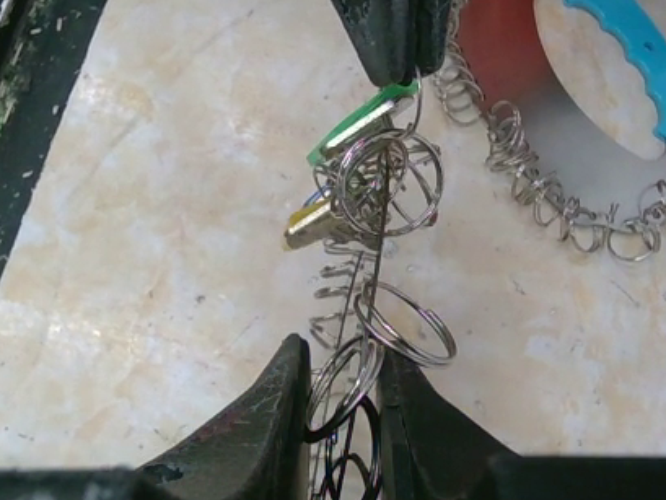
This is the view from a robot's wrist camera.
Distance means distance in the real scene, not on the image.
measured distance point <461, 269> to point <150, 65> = 18.2 cm
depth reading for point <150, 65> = 32.1 cm
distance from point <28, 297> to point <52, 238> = 2.8 cm
